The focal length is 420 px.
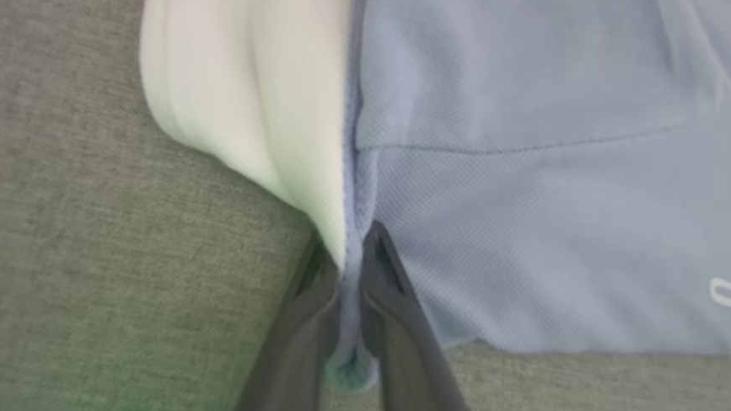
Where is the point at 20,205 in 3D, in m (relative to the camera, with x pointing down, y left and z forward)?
(0.000, 0.073, 0.080)

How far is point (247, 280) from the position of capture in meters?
0.09

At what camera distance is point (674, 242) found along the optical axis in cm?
12.4

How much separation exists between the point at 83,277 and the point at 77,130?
0.108 ft

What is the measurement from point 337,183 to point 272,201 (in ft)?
0.05

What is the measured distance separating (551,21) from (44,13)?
0.14m

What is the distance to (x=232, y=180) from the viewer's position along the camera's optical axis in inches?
3.68

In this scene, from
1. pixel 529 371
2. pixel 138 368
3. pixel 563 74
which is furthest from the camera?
pixel 563 74

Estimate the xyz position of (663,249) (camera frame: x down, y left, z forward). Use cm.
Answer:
(1.3, -8.5, 12.2)

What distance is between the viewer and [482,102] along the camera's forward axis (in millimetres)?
115

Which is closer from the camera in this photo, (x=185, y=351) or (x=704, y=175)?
(x=185, y=351)

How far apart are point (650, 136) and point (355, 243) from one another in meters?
0.10

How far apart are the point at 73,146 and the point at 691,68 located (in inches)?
7.19

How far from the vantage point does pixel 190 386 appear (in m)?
0.08

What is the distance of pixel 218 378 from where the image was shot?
3.33 inches

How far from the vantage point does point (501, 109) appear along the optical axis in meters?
0.12

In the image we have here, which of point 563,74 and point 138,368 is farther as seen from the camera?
point 563,74

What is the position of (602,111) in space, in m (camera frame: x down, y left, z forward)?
(-0.028, -0.071, 0.127)

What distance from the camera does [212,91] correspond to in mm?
94

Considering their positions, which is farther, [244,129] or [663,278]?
[663,278]

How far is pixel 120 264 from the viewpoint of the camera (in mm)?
83

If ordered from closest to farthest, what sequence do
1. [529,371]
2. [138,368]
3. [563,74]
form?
[138,368] → [529,371] → [563,74]

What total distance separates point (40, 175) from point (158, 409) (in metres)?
0.06
